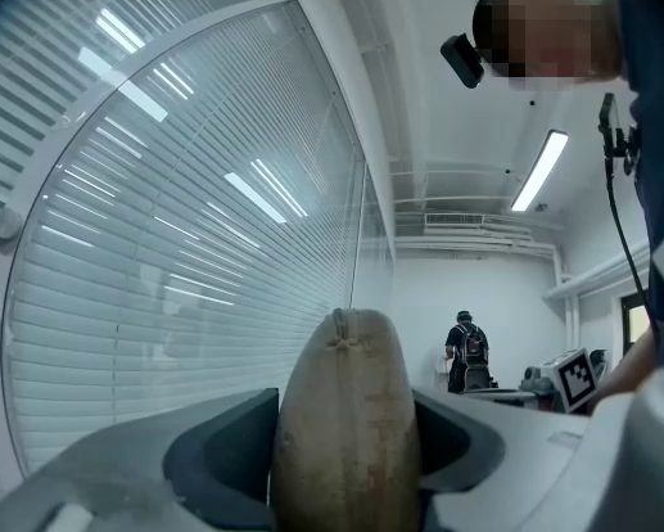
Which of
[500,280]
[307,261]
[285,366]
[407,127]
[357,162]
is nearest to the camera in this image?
[285,366]

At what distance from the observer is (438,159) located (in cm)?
239.2

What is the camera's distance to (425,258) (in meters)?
3.37

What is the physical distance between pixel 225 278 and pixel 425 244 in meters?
3.32

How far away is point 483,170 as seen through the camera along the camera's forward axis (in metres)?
2.27

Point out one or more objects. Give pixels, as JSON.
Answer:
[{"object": "glasses case", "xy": [344, 459]}]

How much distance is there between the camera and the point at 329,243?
34.19 inches

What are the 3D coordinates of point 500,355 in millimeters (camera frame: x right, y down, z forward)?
(2790, 1386, 2381)

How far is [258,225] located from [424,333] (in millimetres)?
3235

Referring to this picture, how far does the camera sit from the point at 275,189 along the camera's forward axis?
516 millimetres

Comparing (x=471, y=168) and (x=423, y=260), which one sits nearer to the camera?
(x=471, y=168)

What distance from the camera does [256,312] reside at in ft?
1.45

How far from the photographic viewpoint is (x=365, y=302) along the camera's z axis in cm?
143.7

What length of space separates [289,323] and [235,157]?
0.47 metres

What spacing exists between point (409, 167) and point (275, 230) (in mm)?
2893

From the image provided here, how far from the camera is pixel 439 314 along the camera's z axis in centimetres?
295.6

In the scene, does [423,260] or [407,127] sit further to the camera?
[423,260]

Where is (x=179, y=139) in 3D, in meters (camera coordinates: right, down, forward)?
(-0.257, -0.225, 0.254)
